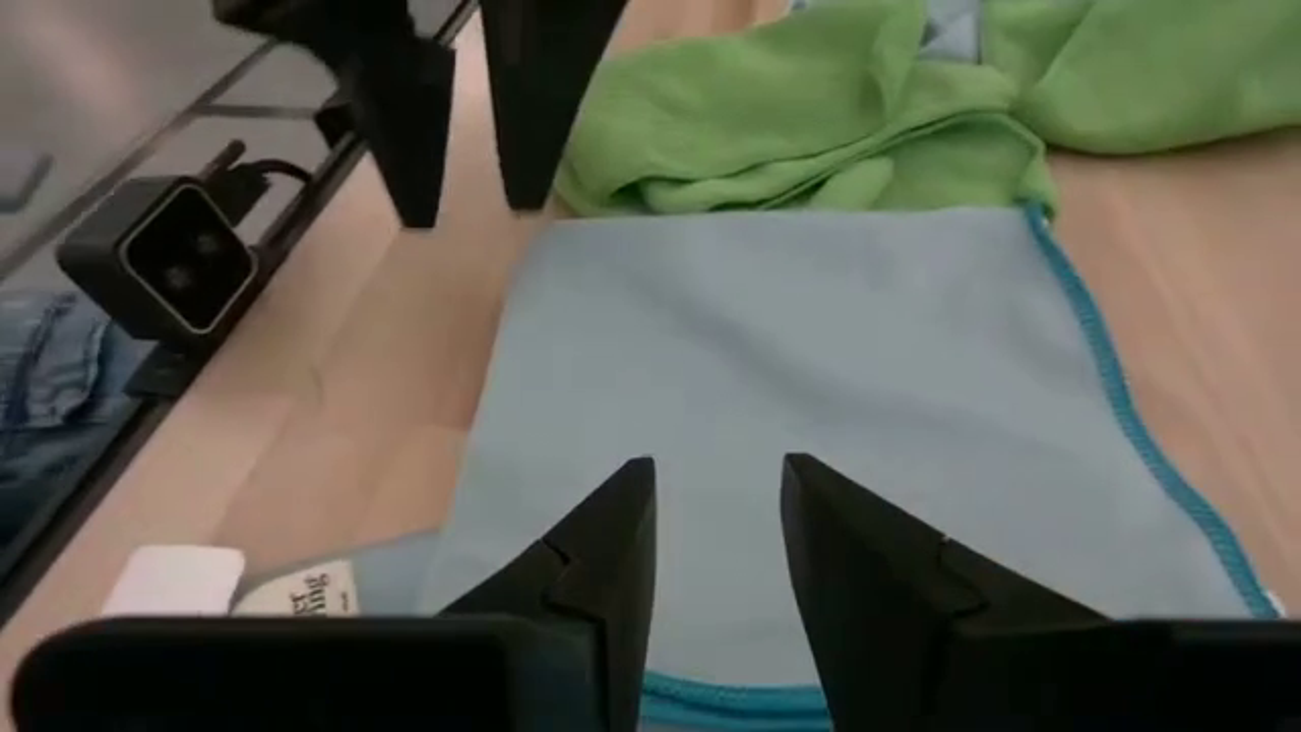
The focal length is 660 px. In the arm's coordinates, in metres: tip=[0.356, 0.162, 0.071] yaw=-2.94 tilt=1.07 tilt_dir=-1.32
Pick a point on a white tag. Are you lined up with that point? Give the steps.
White tag: pixel (314, 590)
Going straight down, the gripper lands at: (722, 631)
Error right in the picture ≈ -0.103 m
Error up in the picture ≈ 0.008 m
Picture right, in the arm's axes = (cos(yaw), sin(yaw)) = (cos(-2.94), sin(-2.94)) = (-0.980, -0.200)
Picture up, in the arm's axes = (-sin(yaw), cos(yaw)) = (0.200, -0.980)
Move = error right × picture right + error up × picture up = -0.103 × (-0.980, -0.200) + 0.008 × (0.200, -0.980) = (0.103, 0.013) m
Target = tip + move = (0.356, 0.162) + (0.103, 0.013) = (0.459, 0.175) m
Distance to move = √(0.103² + 0.013²) = 0.104 m
Lined up (within 0.02 m)? 0.104 ≥ 0.02, so no
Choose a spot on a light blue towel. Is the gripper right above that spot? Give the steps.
Light blue towel: pixel (879, 342)
Going straight down, the gripper lands at: (722, 631)
Error right in the picture ≈ 0.059 m
Error up in the picture ≈ 0.095 m
Picture right, in the arm's axes = (cos(yaw), sin(yaw)) = (cos(-2.94), sin(-2.94)) = (-0.980, -0.200)
Picture up, in the arm's axes = (-sin(yaw), cos(yaw)) = (0.200, -0.980)
Move = error right × picture right + error up × picture up = 0.059 × (-0.980, -0.200) + 0.095 × (0.200, -0.980) = (-0.039, -0.105) m
Target = tip + move = (0.356, 0.162) + (-0.039, -0.105) = (0.317, 0.057) m
Distance to move = √((-0.039)² + (-0.105)²) = 0.112 m
Lined up (within 0.02 m)? 0.112 ≥ 0.02, so no
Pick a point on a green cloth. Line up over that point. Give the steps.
Green cloth: pixel (787, 114)
Going straight down, the gripper lands at: (722, 631)
Error right in the picture ≈ 0.043 m
Error up in the picture ≈ 0.210 m
Picture right, in the arm's axes = (cos(yaw), sin(yaw)) = (cos(-2.94), sin(-2.94)) = (-0.980, -0.200)
Picture up, in the arm's axes = (-sin(yaw), cos(yaw)) = (0.200, -0.980)
Move = error right × picture right + error up × picture up = 0.043 × (-0.980, -0.200) + 0.210 × (0.200, -0.980) = (0.000, -0.214) m
Target = tip + move = (0.356, 0.162) + (0.000, -0.214) = (0.356, -0.052) m
Distance to move = √(0.000² + (-0.214)²) = 0.214 m
Lined up before moving (within 0.02 m)? 0.214 ≥ 0.02, so no
